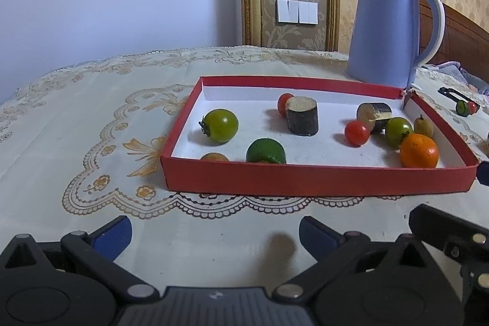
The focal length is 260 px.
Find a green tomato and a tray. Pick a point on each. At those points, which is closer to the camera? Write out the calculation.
Green tomato: pixel (219, 124), depth ≈ 23.6 cm
Tray: pixel (335, 170), depth ≈ 16.6 cm
Comparison: 16.6 < 23.6
Closer to the camera: tray
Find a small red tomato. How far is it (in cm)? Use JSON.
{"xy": [356, 133], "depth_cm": 22.9}
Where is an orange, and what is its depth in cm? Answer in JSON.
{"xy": [419, 152], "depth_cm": 18.2}
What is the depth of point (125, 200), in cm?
19.0
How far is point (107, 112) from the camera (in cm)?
33.5
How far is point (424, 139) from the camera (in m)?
0.185
